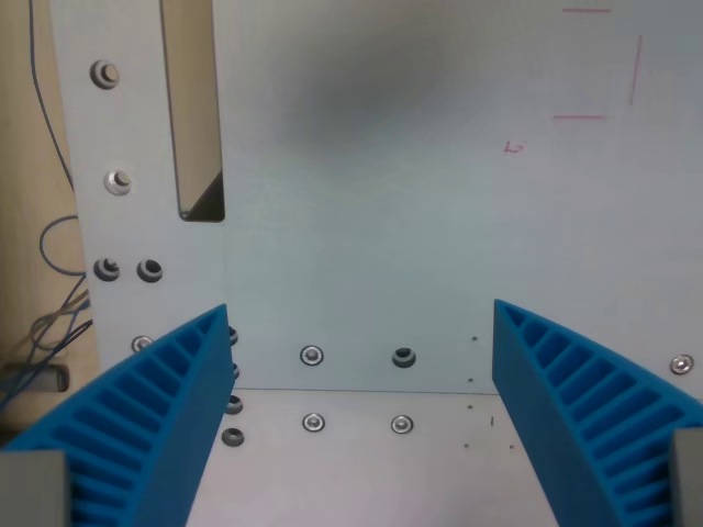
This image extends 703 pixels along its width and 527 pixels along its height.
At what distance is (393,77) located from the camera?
410 mm

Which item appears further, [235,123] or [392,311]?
[392,311]

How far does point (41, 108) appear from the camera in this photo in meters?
1.19

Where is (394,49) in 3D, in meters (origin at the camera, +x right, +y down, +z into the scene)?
(0.024, -0.134, 0.404)

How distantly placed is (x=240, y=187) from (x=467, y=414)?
0.783 ft

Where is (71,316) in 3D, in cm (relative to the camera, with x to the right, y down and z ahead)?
(-57.6, 9.4, 136.0)

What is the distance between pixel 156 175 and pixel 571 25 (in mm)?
273

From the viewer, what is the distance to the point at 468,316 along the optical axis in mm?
472

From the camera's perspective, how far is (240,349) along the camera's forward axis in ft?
1.56

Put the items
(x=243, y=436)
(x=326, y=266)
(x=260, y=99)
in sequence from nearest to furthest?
1. (x=260, y=99)
2. (x=326, y=266)
3. (x=243, y=436)

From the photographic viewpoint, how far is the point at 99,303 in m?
0.46

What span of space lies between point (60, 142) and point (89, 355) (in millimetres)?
475

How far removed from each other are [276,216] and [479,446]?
0.24 metres

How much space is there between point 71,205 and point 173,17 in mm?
981

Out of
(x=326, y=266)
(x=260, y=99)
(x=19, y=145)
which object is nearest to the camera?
(x=260, y=99)

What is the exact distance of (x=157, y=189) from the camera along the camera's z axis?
0.43 metres

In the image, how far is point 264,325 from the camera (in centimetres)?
47.1

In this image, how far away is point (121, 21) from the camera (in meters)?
0.40

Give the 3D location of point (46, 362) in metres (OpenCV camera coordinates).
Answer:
(-0.646, 0.194, 1.403)

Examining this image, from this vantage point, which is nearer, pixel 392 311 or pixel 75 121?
pixel 75 121

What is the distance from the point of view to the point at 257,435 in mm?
505

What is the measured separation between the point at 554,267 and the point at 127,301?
295 mm

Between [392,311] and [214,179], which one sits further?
[392,311]
